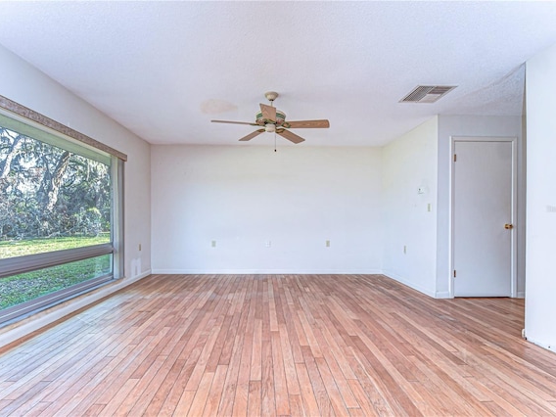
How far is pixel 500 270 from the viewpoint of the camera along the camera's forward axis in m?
3.93

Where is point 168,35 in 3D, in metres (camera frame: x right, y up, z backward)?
(-0.81, 1.28, -2.07)

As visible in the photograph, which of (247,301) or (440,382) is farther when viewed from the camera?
(247,301)

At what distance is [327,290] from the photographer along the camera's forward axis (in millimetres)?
4247

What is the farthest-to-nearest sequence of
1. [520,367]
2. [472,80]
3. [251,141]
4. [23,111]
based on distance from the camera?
1. [251,141]
2. [472,80]
3. [23,111]
4. [520,367]

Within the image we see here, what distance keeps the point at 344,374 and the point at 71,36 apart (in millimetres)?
3101

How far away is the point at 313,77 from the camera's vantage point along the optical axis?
2737 mm

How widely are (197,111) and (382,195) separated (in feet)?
12.4

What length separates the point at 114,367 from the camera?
196cm

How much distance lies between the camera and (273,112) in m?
2.74

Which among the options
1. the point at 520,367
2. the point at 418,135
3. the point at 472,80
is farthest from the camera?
the point at 418,135

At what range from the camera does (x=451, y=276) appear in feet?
12.7

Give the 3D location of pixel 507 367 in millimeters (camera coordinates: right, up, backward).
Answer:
(1614, -1122, -2065)

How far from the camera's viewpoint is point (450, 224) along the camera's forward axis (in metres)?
3.88

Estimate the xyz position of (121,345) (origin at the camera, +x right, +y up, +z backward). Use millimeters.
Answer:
(-1297, -1132, -2312)

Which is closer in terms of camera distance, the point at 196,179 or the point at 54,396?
the point at 54,396

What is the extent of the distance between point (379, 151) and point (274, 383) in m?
4.86

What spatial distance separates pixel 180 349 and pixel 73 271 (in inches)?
79.5

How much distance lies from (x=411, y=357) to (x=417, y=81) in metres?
2.51

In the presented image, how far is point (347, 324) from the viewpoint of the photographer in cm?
285

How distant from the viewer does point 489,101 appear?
341 centimetres

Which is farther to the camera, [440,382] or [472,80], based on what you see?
[472,80]

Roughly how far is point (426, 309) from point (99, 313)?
12.1 feet
